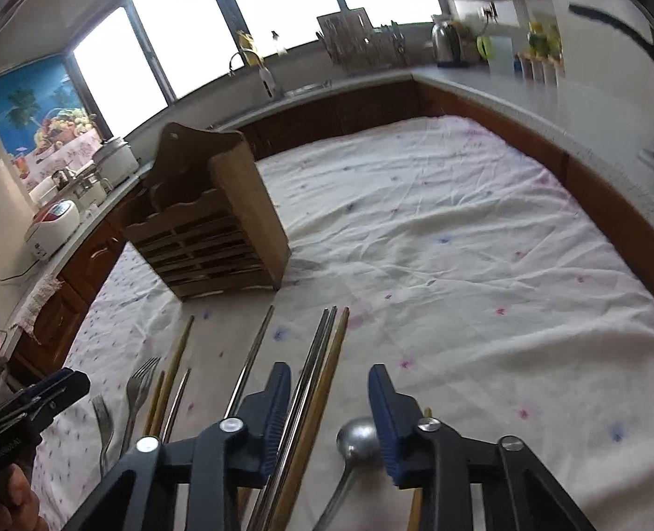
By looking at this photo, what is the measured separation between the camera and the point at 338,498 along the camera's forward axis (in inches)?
4.93

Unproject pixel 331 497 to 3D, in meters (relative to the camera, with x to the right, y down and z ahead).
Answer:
(0.003, 0.134, 0.127)

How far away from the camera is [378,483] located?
12.7 cm

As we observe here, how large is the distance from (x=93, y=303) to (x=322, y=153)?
1.749 ft

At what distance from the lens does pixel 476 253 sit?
23.2 cm

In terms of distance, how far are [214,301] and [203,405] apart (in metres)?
0.123

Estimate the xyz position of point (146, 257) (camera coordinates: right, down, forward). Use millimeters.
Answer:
(-199, -13, 274)

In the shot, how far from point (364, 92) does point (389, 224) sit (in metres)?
1.033

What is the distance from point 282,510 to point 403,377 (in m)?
0.119

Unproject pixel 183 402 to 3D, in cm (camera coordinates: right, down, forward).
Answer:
(-12.7, 11.7, 20.8)

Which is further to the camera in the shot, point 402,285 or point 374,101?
point 374,101

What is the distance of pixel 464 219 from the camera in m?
0.269

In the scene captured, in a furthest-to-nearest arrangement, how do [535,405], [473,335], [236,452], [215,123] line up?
[215,123], [473,335], [535,405], [236,452]

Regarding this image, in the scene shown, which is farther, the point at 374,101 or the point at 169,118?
the point at 169,118

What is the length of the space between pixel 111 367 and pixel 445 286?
1.276ft

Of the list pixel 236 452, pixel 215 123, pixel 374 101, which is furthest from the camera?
pixel 215 123

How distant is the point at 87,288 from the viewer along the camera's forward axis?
872 millimetres

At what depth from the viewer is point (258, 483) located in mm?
60

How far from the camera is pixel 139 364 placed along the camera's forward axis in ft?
0.844

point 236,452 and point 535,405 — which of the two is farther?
point 535,405

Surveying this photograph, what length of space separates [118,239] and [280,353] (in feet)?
4.250

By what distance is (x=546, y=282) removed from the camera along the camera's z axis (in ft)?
0.603

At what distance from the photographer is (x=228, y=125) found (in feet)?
3.768
